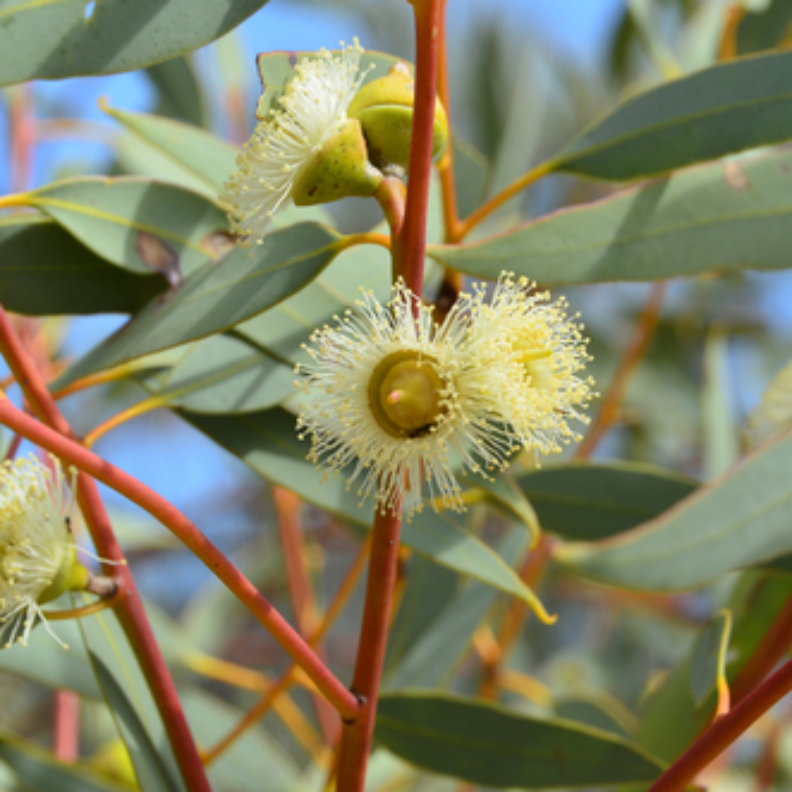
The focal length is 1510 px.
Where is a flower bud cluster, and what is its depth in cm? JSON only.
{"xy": [441, 391], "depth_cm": 15.8}
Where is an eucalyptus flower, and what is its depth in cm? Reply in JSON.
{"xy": [302, 147], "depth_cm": 15.7}
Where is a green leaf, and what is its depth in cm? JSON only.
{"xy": [704, 223], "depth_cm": 18.3}
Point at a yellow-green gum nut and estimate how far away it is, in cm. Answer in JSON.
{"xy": [393, 118], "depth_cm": 15.4}
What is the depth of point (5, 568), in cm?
15.6
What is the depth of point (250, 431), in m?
0.180
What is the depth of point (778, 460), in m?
0.164
